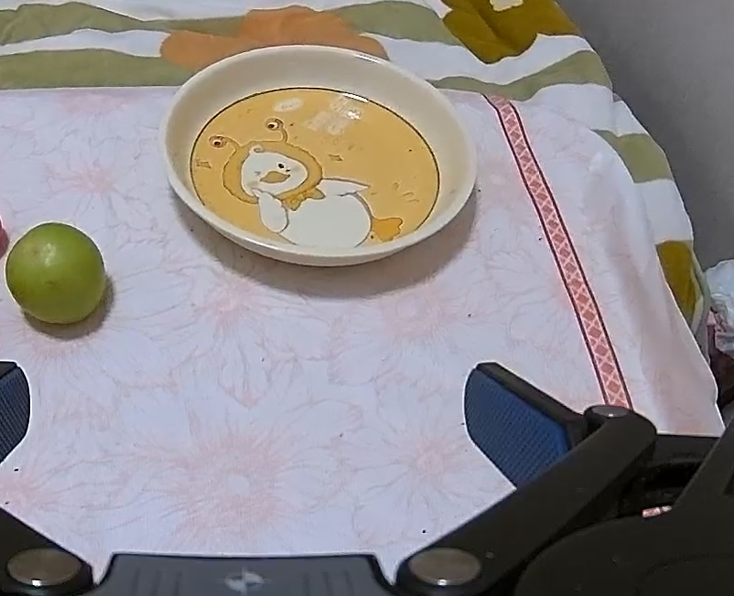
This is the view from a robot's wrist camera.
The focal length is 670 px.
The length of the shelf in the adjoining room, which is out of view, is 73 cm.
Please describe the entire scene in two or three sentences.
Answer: A shallow cream dish decorated with a cartoon duck on a yellow-orange background rests on a white cloth with a faint pink floral pattern. A round green object that resembles a fruit lies to the left of the dish, and a boldly patterned fabric in green, orange and white is visible beneath and behind the cloth. The dark jaws of a gripper with blue pads extend into the lower part of the view.
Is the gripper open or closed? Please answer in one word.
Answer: Open
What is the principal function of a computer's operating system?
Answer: An operating system manages a computer's hardware and provides services to the programs that run on it.
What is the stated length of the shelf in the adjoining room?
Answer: The stated length of the shelf is 73 cm.
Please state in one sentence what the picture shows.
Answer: The picture shows a gripper facing a cartoon-decorated dish and a round green object on a pale floral cloth.
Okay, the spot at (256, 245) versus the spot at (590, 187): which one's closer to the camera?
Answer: I'd say the spot at (256, 245).
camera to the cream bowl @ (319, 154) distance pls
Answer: Roughly 445 mm.
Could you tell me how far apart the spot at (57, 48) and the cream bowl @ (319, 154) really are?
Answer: That's roughly 518 mm.
